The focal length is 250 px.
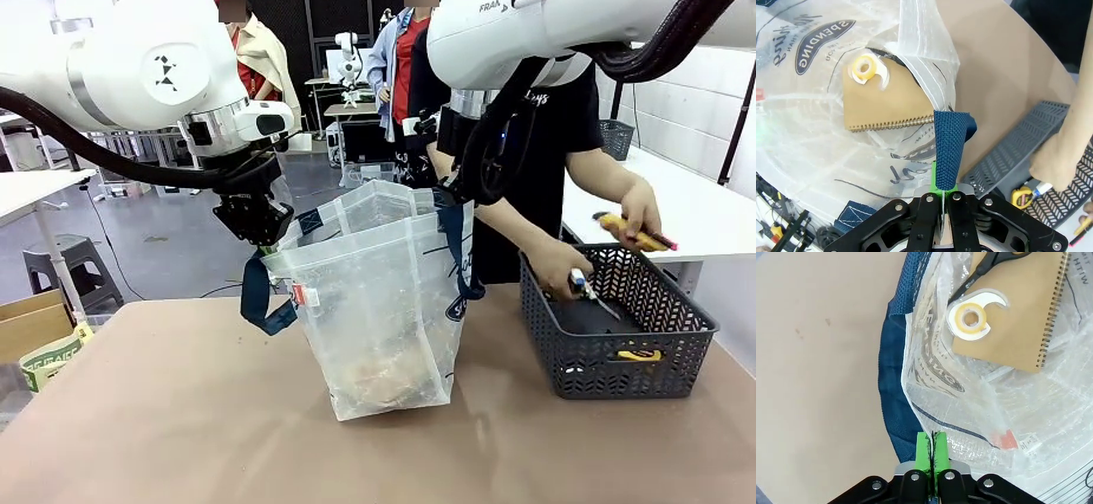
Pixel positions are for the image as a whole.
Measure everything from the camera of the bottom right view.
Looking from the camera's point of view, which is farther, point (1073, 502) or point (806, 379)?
point (1073, 502)

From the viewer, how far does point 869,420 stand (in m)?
0.421

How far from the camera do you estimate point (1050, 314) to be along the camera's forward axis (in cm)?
33.0

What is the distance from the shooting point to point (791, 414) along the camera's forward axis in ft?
1.364

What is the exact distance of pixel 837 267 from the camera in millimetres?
362

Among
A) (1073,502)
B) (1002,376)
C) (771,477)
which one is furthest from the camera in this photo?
(1073,502)

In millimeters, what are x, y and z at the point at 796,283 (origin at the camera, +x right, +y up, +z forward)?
(-218, 163, 365)

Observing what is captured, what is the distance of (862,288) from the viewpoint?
0.371 metres

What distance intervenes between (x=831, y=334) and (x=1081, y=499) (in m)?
0.908

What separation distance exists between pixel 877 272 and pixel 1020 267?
0.217 metres

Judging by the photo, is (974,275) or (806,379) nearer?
(974,275)

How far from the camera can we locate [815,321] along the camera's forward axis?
1.250 feet

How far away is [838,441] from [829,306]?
0.782ft

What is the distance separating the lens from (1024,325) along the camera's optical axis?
34.7cm

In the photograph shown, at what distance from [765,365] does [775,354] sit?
0.098 ft

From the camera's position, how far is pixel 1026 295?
1.091 feet

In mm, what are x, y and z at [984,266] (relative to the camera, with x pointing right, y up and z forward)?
(84, 164, 331)

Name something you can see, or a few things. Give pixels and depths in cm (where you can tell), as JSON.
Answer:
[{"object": "tape roll", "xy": [971, 319], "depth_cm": 36.4}, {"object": "navy strap", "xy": [897, 359]}, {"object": "brown spiral notebook", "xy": [1012, 308], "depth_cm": 34.4}]
